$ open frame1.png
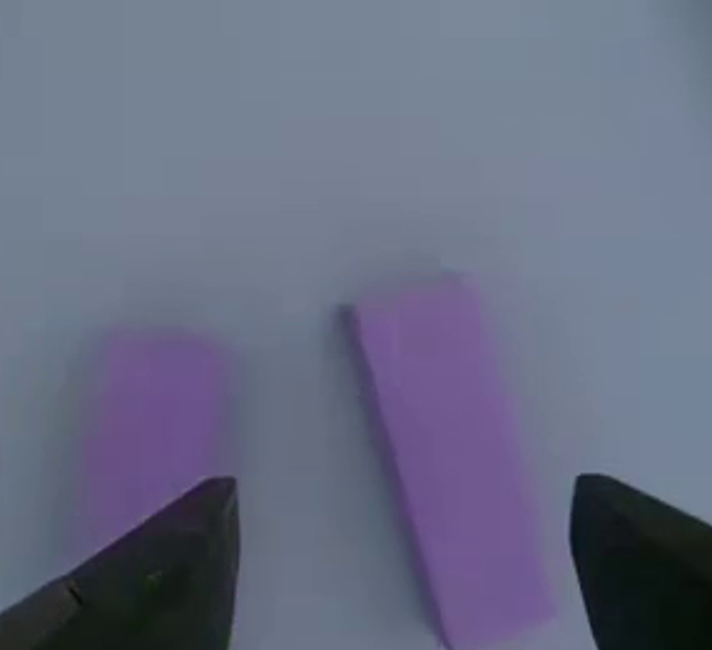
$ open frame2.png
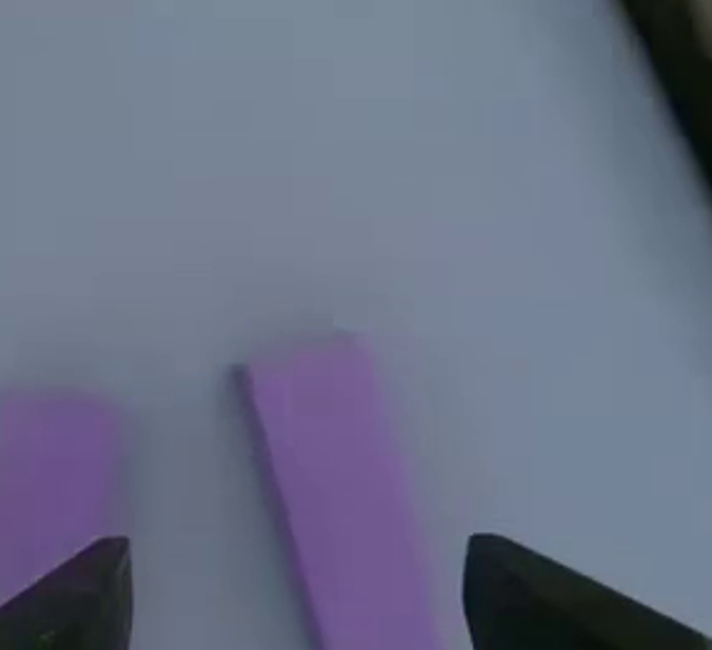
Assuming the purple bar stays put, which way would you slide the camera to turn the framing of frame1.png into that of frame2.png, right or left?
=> right
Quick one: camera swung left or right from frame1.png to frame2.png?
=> right
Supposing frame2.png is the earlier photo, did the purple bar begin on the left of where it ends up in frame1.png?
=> yes
